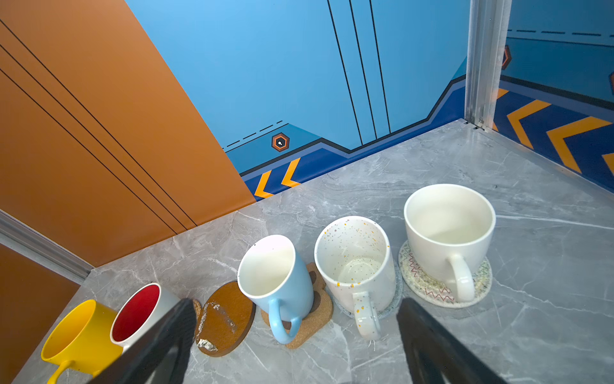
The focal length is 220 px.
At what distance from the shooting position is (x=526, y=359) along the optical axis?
21.3cm

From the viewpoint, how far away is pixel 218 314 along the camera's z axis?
37.0 cm

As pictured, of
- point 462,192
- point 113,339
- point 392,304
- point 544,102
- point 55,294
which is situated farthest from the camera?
point 55,294

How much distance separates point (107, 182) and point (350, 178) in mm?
607

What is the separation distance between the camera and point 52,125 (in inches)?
18.13

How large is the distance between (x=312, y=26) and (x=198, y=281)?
534 millimetres

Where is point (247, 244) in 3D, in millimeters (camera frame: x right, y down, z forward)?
(-115, 123, 481)

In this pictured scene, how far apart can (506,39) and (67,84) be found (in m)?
0.846

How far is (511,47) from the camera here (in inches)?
15.71

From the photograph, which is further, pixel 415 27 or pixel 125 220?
pixel 125 220

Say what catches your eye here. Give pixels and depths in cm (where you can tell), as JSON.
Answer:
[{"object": "grey-blue coaster", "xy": [397, 293]}, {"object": "cream woven coaster", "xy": [438, 291], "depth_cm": 27.5}]

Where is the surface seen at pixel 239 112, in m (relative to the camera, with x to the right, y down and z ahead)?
(-0.135, -0.154, 0.481)

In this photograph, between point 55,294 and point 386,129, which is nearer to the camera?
point 386,129

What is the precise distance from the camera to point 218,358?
331mm

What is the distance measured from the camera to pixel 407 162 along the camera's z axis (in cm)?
46.7

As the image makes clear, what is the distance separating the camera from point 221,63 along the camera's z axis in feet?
1.399

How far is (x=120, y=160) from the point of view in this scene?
0.517 metres

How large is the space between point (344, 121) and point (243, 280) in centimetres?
39.3
